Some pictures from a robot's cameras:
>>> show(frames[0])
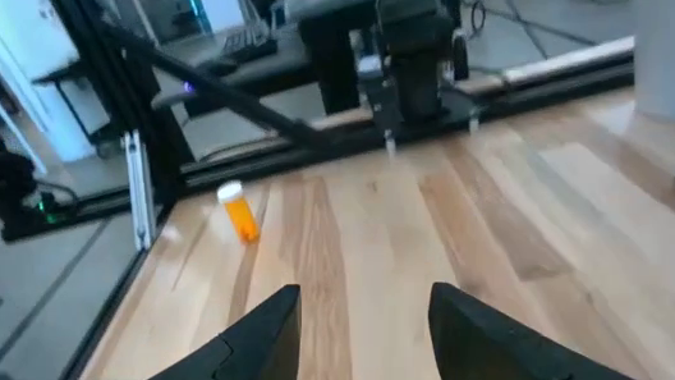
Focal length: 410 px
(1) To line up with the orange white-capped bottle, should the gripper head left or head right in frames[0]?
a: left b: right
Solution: a
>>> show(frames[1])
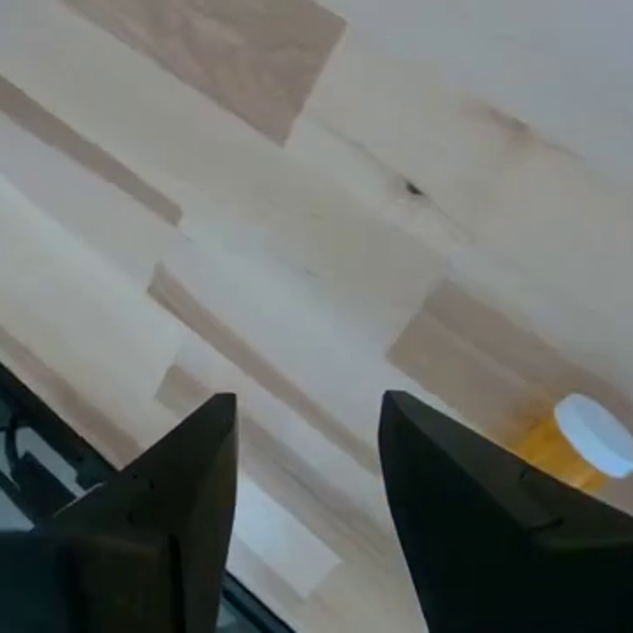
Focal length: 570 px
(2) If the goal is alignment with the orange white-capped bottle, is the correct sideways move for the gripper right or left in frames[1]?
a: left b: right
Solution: b
